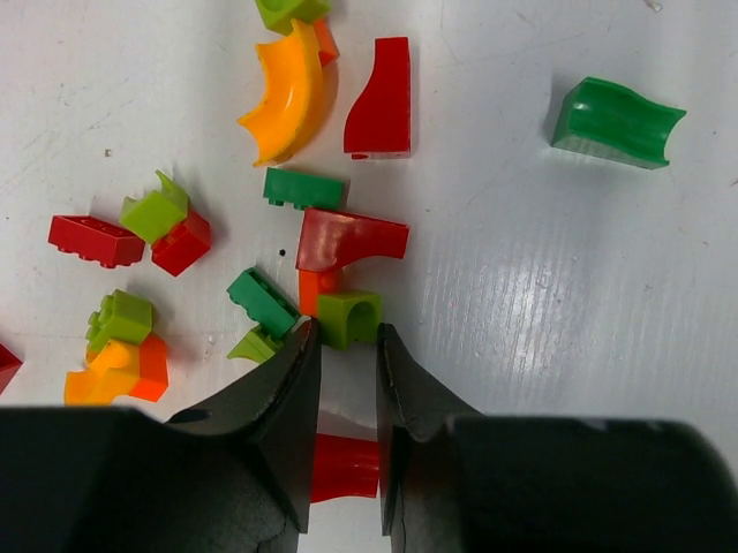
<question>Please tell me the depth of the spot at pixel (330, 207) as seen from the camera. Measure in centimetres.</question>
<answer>14 cm.</answer>
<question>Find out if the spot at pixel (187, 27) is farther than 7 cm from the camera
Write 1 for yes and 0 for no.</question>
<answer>1</answer>
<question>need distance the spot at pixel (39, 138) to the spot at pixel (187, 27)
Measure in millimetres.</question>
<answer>67 mm.</answer>
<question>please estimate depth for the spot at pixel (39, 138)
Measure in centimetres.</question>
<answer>16 cm.</answer>
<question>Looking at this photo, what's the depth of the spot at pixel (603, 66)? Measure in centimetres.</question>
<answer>13 cm.</answer>
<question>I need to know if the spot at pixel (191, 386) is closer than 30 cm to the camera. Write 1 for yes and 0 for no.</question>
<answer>1</answer>
